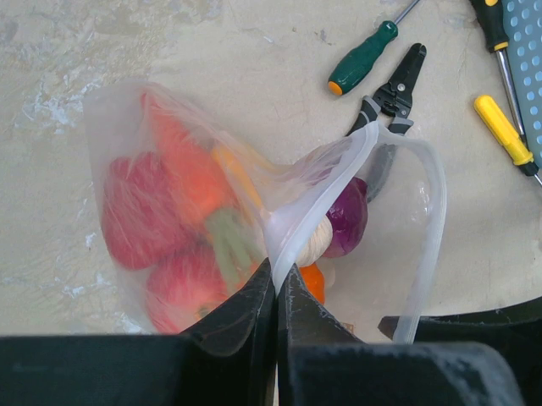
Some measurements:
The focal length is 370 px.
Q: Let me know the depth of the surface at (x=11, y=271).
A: 0.337 meters.
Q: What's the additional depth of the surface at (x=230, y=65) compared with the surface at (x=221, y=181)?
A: The surface at (x=230, y=65) sits 0.107 meters further back.
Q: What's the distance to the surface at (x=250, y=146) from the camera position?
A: Somewhere near 0.345 meters.
